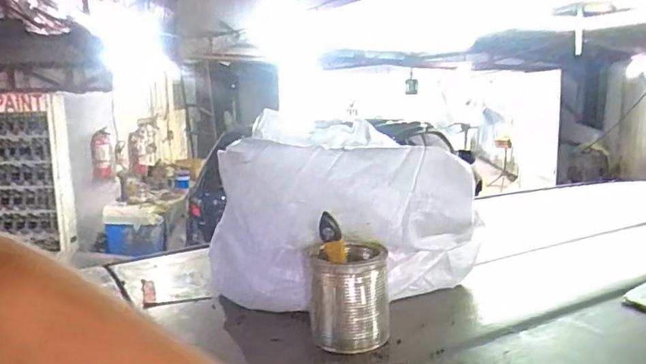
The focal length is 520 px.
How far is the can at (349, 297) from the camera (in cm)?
65.2
